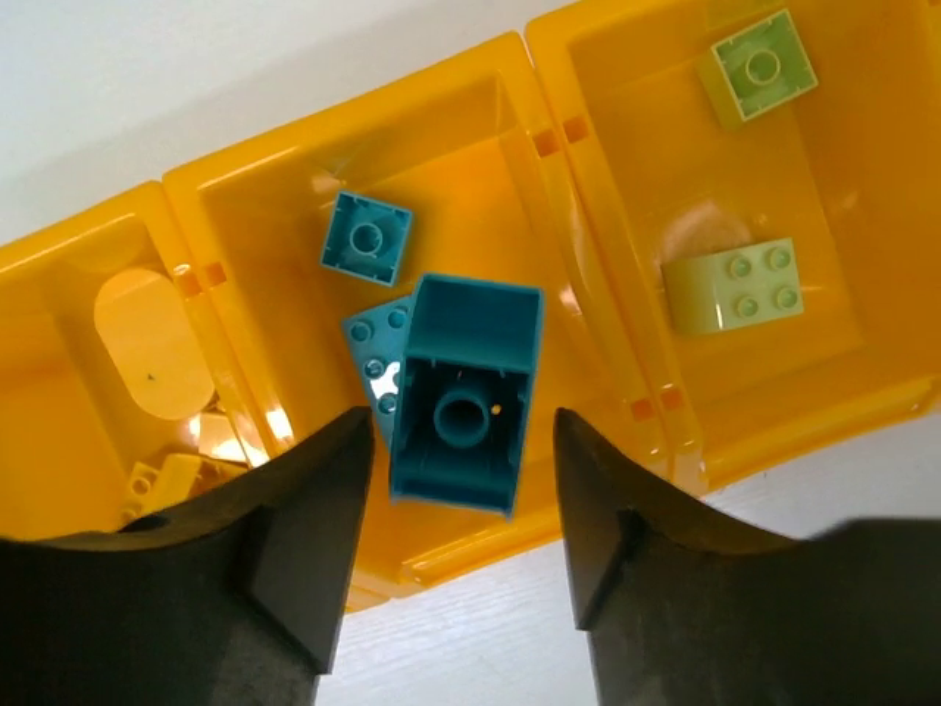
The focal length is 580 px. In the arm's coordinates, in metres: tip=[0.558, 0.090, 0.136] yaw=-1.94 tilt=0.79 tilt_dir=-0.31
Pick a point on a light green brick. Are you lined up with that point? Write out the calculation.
Light green brick: pixel (740, 287)
Going straight down, the gripper lands at: (460, 422)
Offset right in the picture ≈ 0.104 m
Offset up in the picture ≈ 0.037 m
Picture right, in the arm's axes = (cos(yaw), sin(yaw)) = (cos(-1.94), sin(-1.94)) = (-0.361, -0.933)
Picture up, in the arm's axes = (-sin(yaw), cos(yaw)) = (0.933, -0.361)
Move = offset right * picture right + offset up * picture up = 0.104 * (-0.361, -0.933) + 0.037 * (0.933, -0.361) = (-0.003, -0.110) m
Target = tip + move = (0.558, 0.090) + (-0.003, -0.110) = (0.555, -0.020) m
Length of the move = sqrt((-0.003)^2 + (-0.110)^2) = 0.110 m
Lined up (within 0.02 m)? 0.110 >= 0.02, so no
